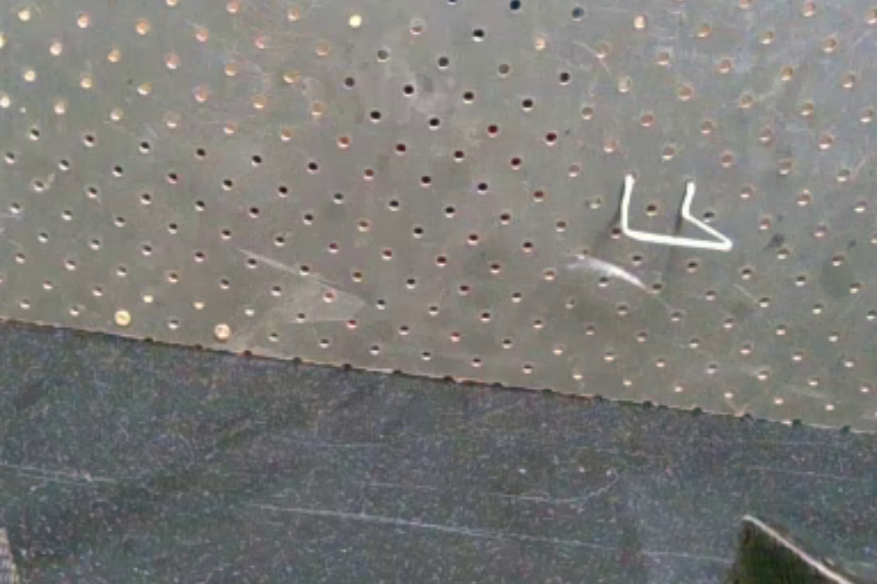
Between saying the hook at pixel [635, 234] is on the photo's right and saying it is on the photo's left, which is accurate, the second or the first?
the first
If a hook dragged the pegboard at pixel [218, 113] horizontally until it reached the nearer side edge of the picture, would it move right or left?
left
